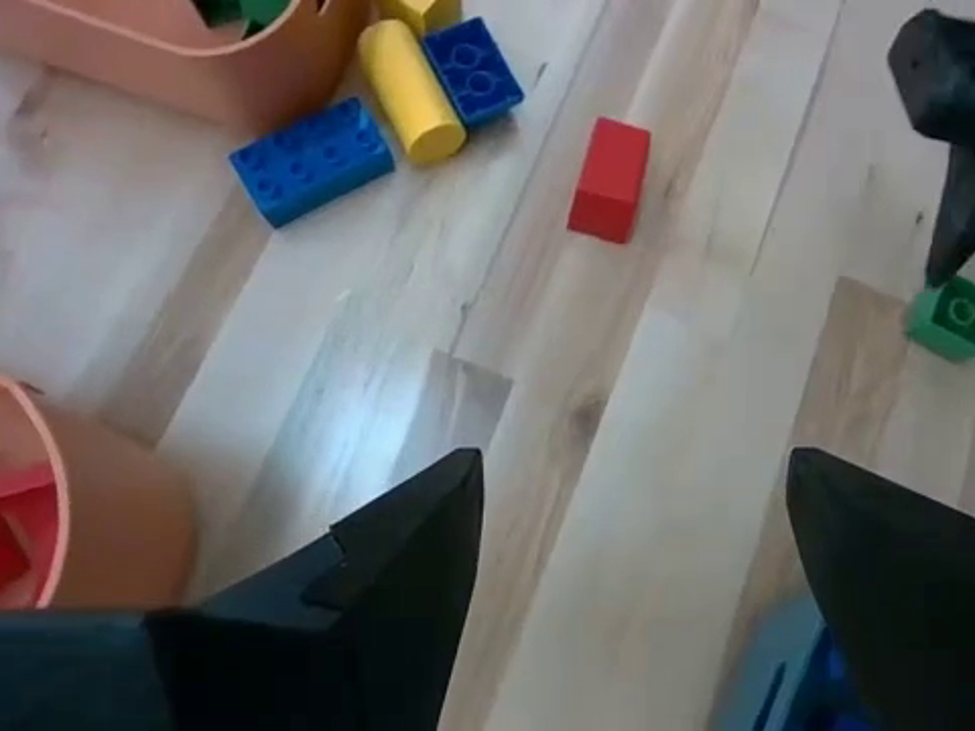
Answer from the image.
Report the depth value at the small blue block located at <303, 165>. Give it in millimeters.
About 293mm
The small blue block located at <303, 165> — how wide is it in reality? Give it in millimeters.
About 37mm
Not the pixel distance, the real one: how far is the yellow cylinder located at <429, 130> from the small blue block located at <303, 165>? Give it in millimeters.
About 58mm
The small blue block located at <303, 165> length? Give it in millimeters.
About 64mm
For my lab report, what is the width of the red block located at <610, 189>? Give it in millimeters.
About 28mm
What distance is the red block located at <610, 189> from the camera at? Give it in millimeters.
About 306mm
